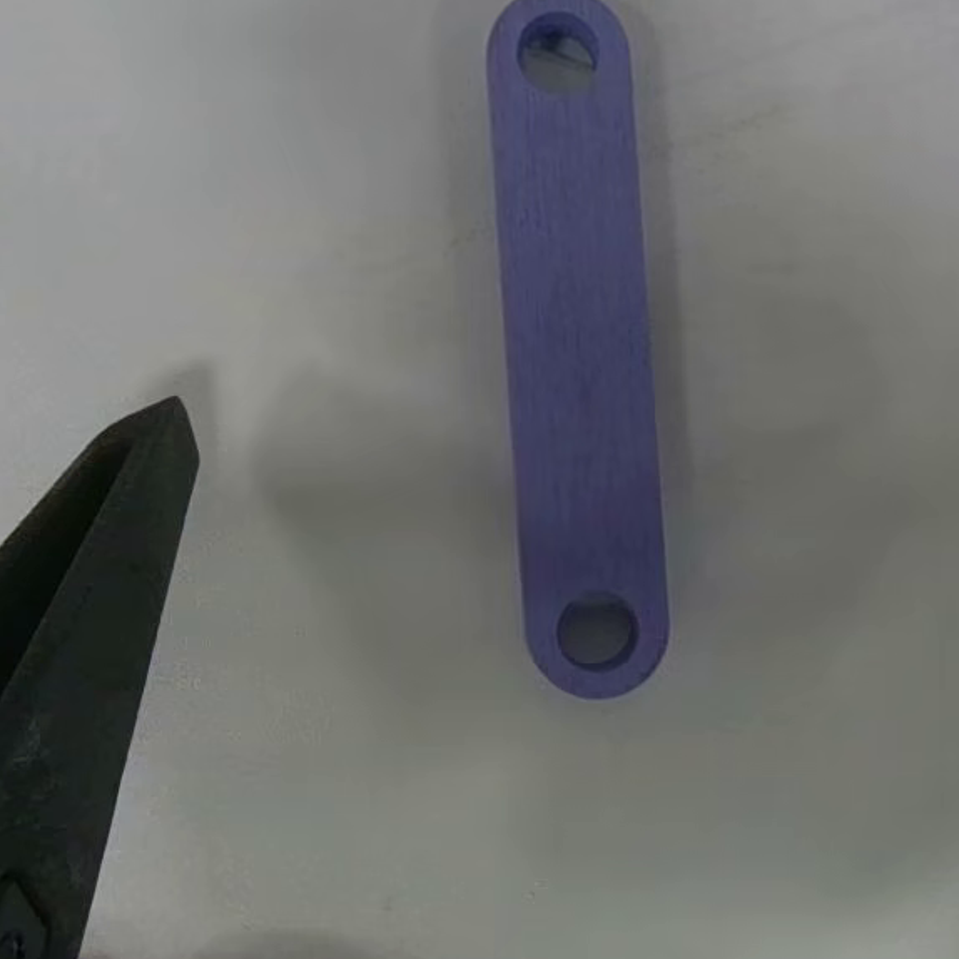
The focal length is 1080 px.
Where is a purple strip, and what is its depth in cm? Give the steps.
Pixel: (575, 339)
Edge pixels: (505, 348), (650, 338)
Size in pixels = sqrt((650 - 505)**2 + (348 - 338)**2) = 145 px
Physical size ~ 1.8 cm
Depth = focal length * physical size / size in pixels = 1080 * 1.8 / 145 = 13.4 cm
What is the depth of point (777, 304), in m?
0.141
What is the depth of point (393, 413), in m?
0.138
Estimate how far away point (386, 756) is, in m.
0.137
